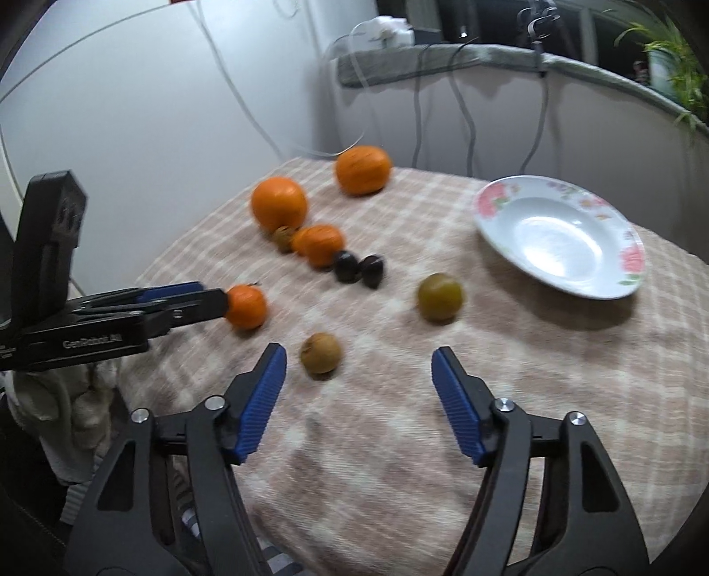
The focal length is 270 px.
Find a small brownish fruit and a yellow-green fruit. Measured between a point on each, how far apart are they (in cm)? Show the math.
Small brownish fruit: pixel (321, 354), depth ≈ 15.6 cm
Yellow-green fruit: pixel (439, 295), depth ≈ 17.0 cm
Offset across the image ≈ 8.2 cm
Depth offset = 17.0 - 15.6 = 1.4 cm
Total distance = sqrt(offset across the image^2 + depth offset^2) = sqrt(8.2^2 + 1.4^2) = 8.3 cm
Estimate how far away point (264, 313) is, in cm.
19.8
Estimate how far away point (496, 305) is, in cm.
18.2
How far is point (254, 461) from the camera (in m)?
0.126
